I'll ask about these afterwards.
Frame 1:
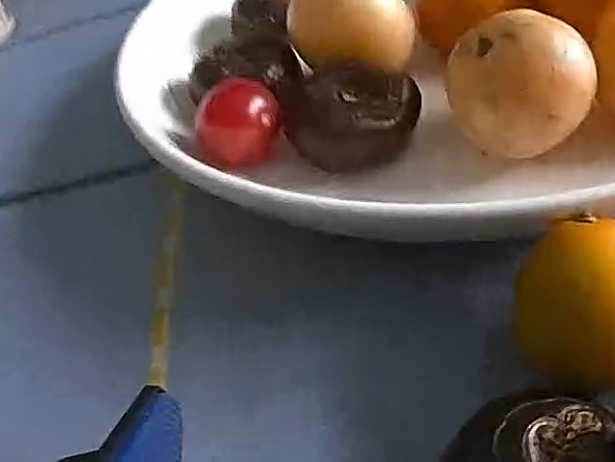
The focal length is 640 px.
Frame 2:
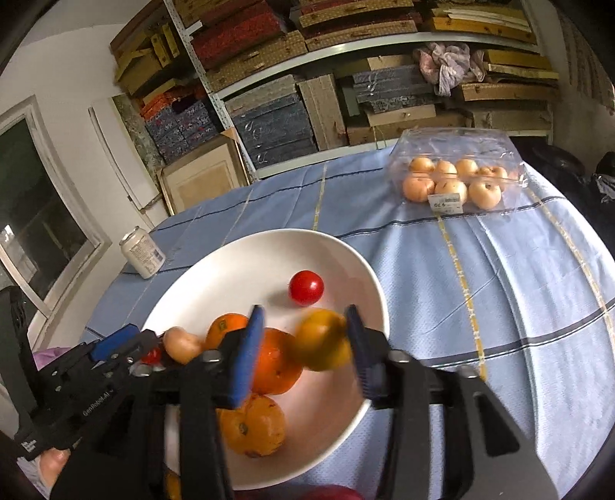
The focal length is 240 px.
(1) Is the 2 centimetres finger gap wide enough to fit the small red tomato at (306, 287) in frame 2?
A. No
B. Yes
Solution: A.
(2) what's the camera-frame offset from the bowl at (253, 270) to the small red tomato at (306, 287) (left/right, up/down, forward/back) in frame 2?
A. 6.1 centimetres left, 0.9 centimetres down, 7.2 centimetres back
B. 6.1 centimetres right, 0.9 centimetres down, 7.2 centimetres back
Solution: B.
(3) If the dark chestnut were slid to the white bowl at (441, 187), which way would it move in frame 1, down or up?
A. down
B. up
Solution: A.
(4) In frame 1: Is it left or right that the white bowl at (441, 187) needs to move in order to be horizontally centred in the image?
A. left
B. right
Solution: A.
